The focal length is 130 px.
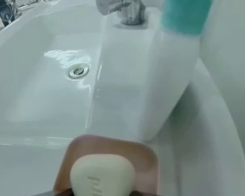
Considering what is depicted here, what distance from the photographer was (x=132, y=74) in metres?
0.169

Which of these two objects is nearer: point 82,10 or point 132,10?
point 132,10

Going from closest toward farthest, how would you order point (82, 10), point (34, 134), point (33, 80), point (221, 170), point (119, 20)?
point (221, 170) < point (34, 134) < point (119, 20) < point (33, 80) < point (82, 10)

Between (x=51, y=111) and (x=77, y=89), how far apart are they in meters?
0.093

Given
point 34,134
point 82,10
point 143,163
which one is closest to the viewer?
point 143,163

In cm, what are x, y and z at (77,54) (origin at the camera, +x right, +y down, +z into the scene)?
(-15.9, -16.1, 46.3)

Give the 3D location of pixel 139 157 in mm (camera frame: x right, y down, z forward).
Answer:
(15, 46, 96)

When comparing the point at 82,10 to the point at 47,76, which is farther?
the point at 82,10

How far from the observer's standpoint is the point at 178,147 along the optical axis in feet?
0.319

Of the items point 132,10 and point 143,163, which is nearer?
point 143,163

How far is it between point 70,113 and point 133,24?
247mm

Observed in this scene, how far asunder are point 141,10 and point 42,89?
1.063 ft

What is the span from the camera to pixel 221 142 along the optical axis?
0.074m

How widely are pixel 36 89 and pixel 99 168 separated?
363 mm

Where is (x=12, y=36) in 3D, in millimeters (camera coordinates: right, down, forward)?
(-362, -232, 354)

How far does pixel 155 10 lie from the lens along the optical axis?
254mm

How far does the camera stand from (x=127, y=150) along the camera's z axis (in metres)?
0.102

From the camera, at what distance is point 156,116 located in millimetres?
79

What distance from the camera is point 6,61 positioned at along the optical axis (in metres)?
0.318

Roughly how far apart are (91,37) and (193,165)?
1.905 feet

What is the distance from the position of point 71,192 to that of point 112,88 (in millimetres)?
114

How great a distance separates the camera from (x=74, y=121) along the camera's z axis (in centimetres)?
27.9

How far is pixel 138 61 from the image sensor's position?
18.8cm
